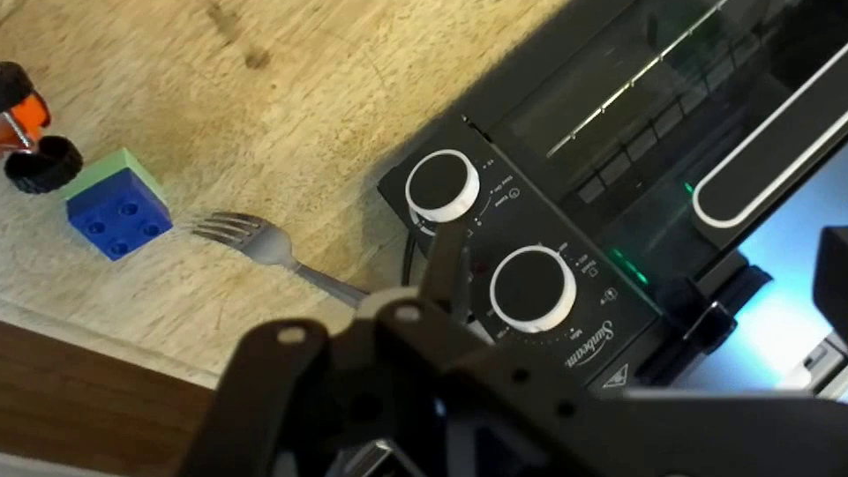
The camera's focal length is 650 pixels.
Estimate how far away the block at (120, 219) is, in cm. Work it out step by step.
Physical span: about 3.7 cm
Edges: (97, 181), (138, 248)
Span in pixels = sqrt((138 - 97)^2 + (248 - 181)^2) = 79 px
Depth = focal length * physical span / span in pixels = 650 * 3.7 / 79 = 30.4 cm
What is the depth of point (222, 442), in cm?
8.4
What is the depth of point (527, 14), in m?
0.430
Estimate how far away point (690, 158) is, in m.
0.355
